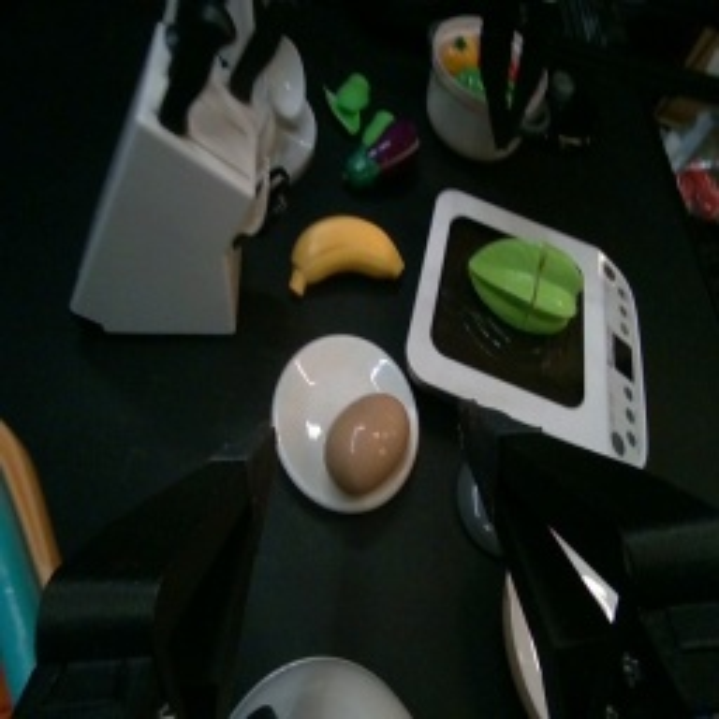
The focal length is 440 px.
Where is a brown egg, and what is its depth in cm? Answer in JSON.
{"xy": [369, 439], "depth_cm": 26.4}
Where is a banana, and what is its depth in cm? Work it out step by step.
Pixel: (330, 245)
Opposite edges: (294, 259), (390, 242)
Size in the image = √((390 − 294)² + (259 − 242)²) = 97 px
Physical size ≈ 7.7 cm
Distance = focal length × physical size ÷ size in the image = 440 × 7.7 ÷ 97 = 34.9 cm
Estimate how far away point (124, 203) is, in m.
0.248
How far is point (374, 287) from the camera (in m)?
0.360
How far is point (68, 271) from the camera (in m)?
0.331
